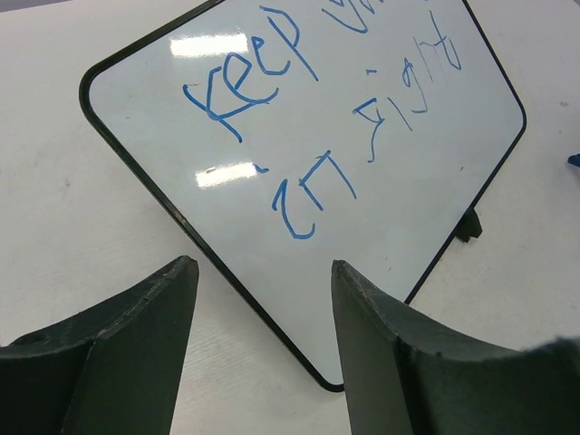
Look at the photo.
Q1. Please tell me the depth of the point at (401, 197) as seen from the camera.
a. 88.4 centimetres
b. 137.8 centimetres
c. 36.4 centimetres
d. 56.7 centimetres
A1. c. 36.4 centimetres

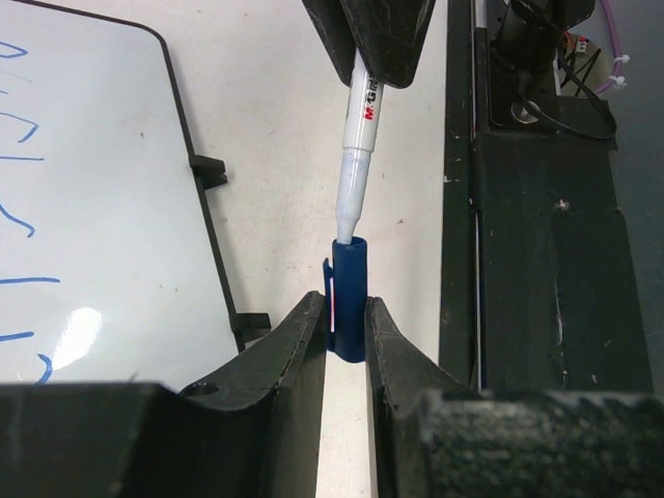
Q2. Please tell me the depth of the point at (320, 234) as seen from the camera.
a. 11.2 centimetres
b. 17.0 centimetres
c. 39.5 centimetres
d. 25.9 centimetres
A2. c. 39.5 centimetres

